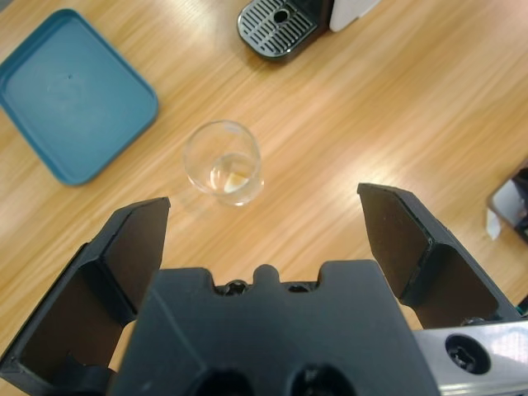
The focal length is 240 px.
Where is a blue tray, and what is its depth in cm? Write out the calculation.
Location: (70, 94)
Opposite edges: (28, 140), (117, 52)
Size in pixels = √((117 - 28)² + (140 - 52)²) = 125 px
True size ≈ 16.9 cm
Distance from the camera = focal length × true size / size in pixels = 240 × 16.9 / 125 = 32.4 cm
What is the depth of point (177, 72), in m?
0.323
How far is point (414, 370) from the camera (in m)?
0.040
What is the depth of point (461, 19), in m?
0.306
